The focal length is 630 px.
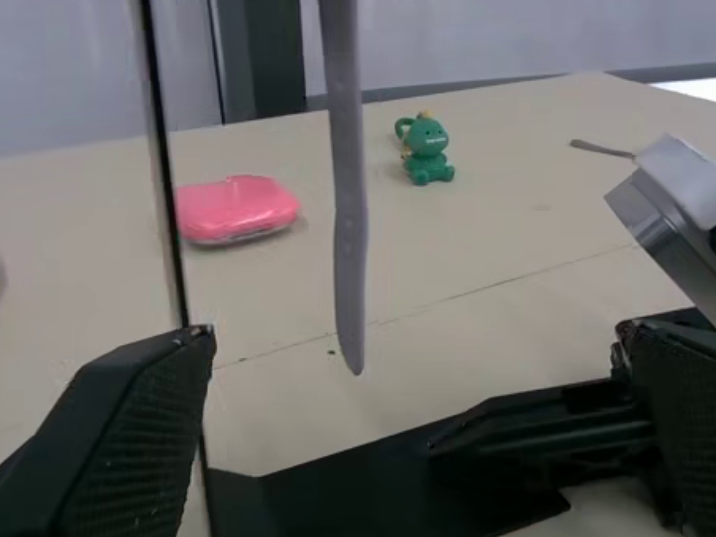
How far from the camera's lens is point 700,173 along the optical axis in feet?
0.488

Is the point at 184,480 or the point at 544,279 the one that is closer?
the point at 184,480

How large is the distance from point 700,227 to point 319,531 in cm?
14.7

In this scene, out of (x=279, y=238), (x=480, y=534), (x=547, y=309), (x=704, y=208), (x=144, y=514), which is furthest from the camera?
(x=279, y=238)

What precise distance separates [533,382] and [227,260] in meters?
0.201

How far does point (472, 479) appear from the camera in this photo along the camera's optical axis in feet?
0.711

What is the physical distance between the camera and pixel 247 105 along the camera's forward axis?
2.659 feet

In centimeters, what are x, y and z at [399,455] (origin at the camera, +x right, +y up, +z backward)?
(1.5, -7.0, -23.2)

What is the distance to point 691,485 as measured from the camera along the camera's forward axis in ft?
0.272

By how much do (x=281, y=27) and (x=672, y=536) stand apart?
710 millimetres

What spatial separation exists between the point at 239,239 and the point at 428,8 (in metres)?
0.678

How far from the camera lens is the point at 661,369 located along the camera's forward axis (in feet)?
0.300

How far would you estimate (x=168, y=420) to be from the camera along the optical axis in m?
0.081

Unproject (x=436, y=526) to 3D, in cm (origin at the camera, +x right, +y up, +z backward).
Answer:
(2.6, -8.6, -20.3)

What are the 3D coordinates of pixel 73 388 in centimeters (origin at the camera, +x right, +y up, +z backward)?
(-3.3, -1.4, -7.2)

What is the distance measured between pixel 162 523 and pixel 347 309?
88 mm

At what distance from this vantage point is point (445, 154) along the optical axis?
546 millimetres

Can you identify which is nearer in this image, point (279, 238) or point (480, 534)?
point (480, 534)

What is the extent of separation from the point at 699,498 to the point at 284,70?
77.0 centimetres

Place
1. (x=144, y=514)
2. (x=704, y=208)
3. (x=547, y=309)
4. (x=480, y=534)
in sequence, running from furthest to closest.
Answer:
(x=547, y=309)
(x=480, y=534)
(x=704, y=208)
(x=144, y=514)

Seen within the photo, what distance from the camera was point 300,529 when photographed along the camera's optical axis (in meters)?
0.204

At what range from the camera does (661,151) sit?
0.159 metres

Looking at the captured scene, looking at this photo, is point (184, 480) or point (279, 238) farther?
point (279, 238)
